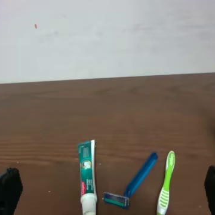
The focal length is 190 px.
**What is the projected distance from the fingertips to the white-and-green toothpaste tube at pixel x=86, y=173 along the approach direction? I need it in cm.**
Roughly 14.0 centimetres ahead of the tips.

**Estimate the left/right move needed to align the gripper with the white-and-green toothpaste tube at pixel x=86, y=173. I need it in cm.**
I'd say 3.2 centimetres to the left.

